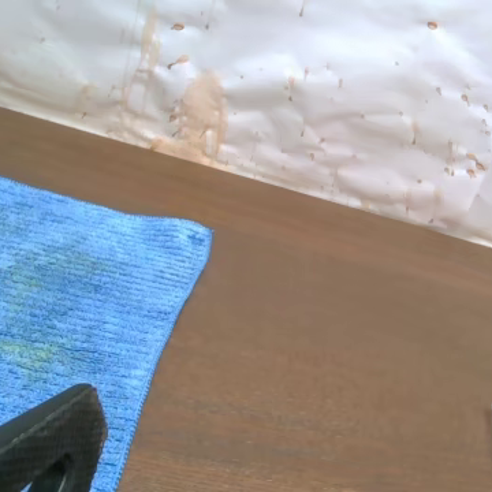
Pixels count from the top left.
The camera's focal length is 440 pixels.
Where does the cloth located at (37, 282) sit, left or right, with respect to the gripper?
left

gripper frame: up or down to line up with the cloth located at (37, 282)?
down

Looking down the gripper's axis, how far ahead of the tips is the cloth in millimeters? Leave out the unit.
202

